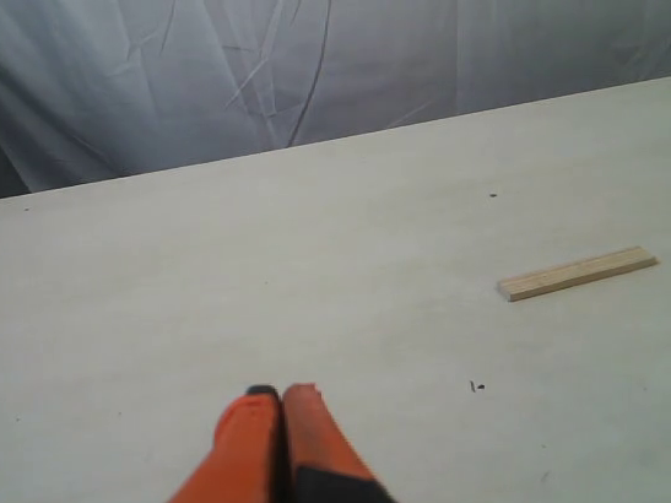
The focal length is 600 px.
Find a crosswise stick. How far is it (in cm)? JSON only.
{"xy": [577, 272], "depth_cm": 42.1}
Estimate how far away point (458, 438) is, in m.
0.325
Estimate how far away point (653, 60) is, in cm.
83.0
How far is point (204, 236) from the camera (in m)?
0.541
